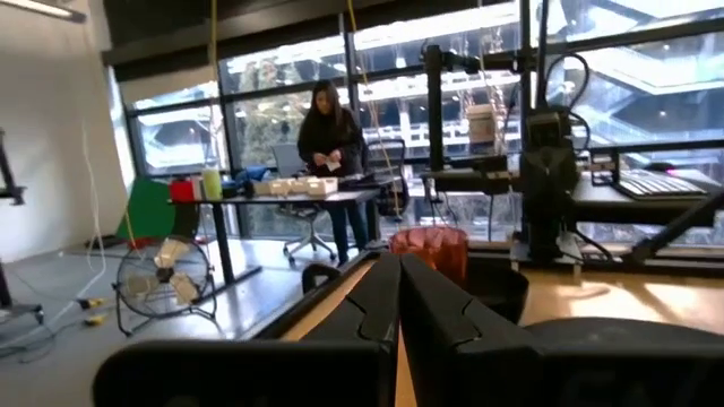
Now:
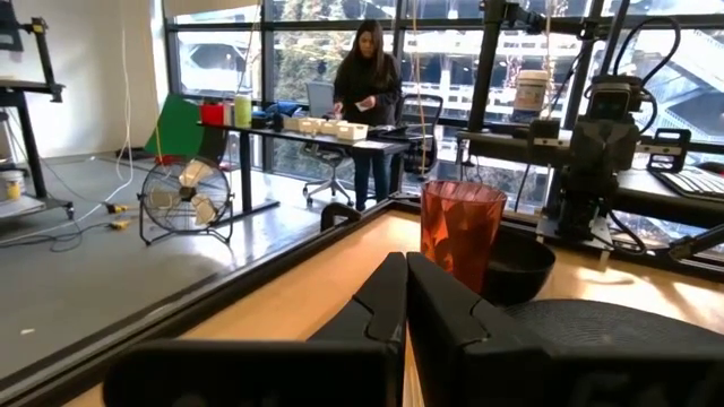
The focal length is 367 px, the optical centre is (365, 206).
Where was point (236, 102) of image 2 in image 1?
[205, 175]
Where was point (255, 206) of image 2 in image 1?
[237, 275]
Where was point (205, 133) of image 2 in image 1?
[177, 210]
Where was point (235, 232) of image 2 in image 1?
[220, 306]
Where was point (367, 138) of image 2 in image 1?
[338, 190]
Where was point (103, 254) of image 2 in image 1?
[80, 355]
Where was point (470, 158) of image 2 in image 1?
[438, 195]
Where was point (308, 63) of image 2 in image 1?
[271, 126]
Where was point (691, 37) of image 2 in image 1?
[616, 52]
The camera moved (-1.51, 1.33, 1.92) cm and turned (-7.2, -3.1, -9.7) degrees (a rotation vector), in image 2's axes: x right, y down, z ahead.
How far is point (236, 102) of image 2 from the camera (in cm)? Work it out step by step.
Match in image 1: (205, 175)
Lens distortion: small
Without the rotation = (205, 175) rotated by (7.2, 3.1, 9.7) degrees = (236, 104)
Disparity in y = 104 - 102 = 2 px, too small to triangulate
Estimated depth: about 264.2 cm
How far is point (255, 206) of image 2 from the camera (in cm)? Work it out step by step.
Match in image 1: (237, 275)
Lens distortion: small
Without the rotation = (237, 275) rotated by (7.2, 3.1, 9.7) degrees = (255, 207)
Disparity in y = 207 - 206 = 1 px, too small to triangulate
Estimated depth: about 337.2 cm
